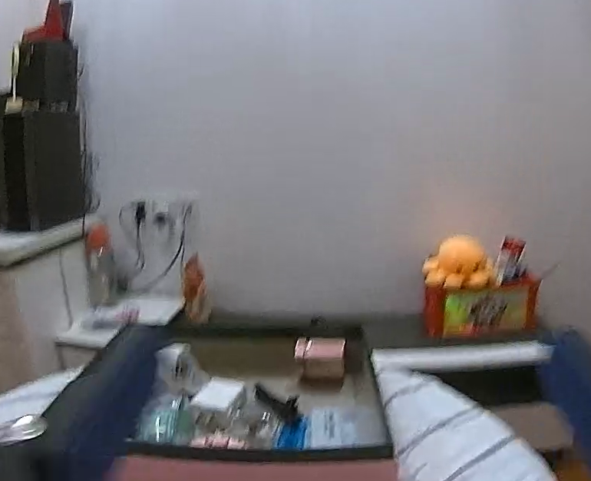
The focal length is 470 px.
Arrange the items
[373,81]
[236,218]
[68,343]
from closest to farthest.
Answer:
[68,343]
[373,81]
[236,218]

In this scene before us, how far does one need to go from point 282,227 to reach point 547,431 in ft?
3.378

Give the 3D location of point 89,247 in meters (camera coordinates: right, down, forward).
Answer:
(-0.680, 0.032, 1.459)

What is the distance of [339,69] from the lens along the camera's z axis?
1.398 metres

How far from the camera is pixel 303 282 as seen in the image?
153.9cm

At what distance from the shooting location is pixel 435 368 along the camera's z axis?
3.821 ft

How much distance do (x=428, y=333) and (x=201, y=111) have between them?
0.990m

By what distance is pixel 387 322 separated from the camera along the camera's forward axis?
1.454 meters

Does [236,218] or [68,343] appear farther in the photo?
[236,218]

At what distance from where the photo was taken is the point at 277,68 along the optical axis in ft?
4.652

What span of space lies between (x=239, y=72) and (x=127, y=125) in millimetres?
426

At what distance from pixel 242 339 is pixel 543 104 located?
51.30 inches

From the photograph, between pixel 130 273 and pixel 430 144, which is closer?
pixel 430 144

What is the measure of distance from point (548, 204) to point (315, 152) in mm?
788

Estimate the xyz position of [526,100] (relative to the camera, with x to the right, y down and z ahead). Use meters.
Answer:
(0.740, -0.446, 1.347)

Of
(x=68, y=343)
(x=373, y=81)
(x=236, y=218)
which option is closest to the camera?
(x=68, y=343)

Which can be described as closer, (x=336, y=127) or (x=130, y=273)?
(x=336, y=127)

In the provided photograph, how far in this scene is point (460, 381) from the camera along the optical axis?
46.21 inches

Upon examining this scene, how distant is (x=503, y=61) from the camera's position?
1332 mm

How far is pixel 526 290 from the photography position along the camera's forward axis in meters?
1.252

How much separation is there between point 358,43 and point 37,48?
39.97 inches

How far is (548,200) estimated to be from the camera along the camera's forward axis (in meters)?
1.401

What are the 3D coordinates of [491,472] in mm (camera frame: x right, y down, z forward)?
(150, 190, 324)
